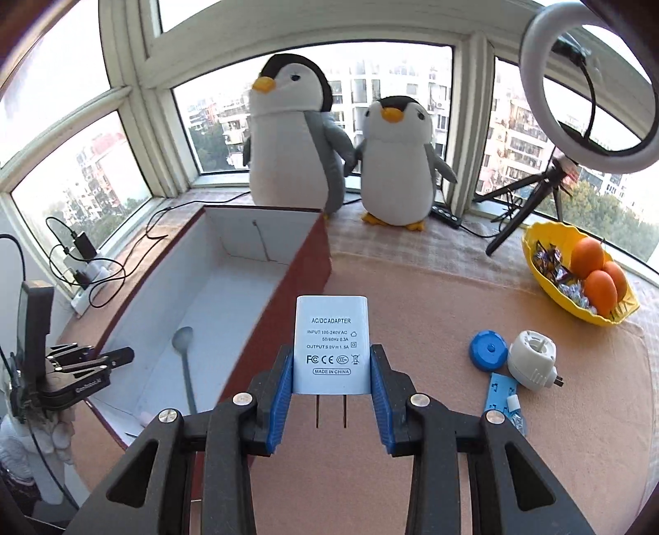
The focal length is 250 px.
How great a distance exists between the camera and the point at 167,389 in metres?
0.25

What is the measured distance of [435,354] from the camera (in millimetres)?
263

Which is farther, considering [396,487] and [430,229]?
[430,229]

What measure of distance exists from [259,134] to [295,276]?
0.27 metres

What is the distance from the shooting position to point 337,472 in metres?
0.19

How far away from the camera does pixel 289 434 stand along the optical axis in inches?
8.75

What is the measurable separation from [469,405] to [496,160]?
0.41 m

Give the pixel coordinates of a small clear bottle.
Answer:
(516, 411)

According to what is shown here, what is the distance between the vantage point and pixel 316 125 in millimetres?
328

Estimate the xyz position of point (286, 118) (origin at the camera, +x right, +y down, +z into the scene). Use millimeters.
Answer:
(-66, -249, 317)

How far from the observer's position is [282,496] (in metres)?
0.18

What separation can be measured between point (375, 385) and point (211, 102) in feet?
2.17

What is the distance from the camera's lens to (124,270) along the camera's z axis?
0.41 meters

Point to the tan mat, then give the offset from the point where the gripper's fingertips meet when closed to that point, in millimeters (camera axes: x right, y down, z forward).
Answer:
[433, 313], offset (127, -2, 169)

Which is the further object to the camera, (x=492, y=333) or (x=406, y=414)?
(x=492, y=333)

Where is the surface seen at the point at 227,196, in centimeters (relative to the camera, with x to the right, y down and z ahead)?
(-24.3, -21.1, 54.6)

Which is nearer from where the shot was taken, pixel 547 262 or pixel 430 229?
pixel 547 262

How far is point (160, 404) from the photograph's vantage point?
24.1 centimetres

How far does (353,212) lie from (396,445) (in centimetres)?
43.0
